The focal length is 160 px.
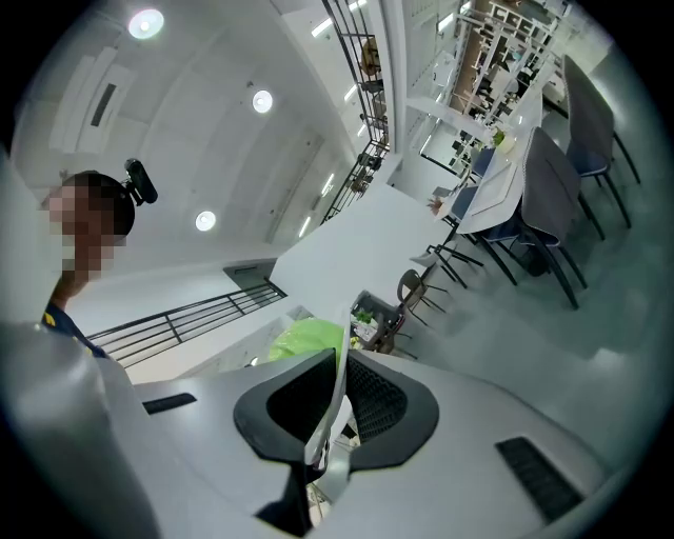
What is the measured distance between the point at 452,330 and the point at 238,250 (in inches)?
228.64

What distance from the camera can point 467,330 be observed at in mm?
1246

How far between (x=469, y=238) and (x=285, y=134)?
5556 millimetres

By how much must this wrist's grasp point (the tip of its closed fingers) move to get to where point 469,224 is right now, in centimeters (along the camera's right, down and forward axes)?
(84.6, -36.4, 70.8)

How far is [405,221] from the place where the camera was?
3.203m

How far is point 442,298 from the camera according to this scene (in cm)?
209.3

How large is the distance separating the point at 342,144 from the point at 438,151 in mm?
3591

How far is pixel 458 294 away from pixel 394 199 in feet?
8.214

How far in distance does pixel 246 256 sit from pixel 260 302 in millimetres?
1923

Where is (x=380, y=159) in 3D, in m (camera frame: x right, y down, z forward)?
(1.466, -3.867, 4.586)

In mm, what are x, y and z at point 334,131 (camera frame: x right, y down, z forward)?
(-108, -5104, 4537)

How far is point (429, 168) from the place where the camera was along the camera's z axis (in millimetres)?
4364

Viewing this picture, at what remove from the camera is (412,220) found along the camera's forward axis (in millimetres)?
3159

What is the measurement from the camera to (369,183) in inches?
191.65

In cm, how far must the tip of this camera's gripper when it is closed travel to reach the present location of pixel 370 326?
203.5

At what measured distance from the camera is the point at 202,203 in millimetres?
3124

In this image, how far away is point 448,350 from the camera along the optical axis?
4.394 feet

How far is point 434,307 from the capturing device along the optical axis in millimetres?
2157

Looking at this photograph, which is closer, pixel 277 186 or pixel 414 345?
pixel 414 345

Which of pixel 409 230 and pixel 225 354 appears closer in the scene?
pixel 225 354

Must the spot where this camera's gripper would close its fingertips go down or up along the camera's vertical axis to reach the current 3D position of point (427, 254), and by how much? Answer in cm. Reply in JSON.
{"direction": "up", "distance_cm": 33.0}

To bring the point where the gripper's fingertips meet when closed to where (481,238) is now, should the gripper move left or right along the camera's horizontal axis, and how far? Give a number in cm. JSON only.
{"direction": "right", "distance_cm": 104.6}

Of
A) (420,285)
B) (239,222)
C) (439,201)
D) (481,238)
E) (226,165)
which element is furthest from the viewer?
(239,222)

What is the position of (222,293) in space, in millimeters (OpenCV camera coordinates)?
(-2847, 491, 3418)

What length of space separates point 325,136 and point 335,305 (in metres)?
5.900

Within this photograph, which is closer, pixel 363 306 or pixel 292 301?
pixel 363 306

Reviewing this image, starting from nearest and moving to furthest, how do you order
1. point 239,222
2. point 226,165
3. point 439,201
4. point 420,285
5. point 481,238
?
point 481,238 → point 439,201 → point 420,285 → point 226,165 → point 239,222
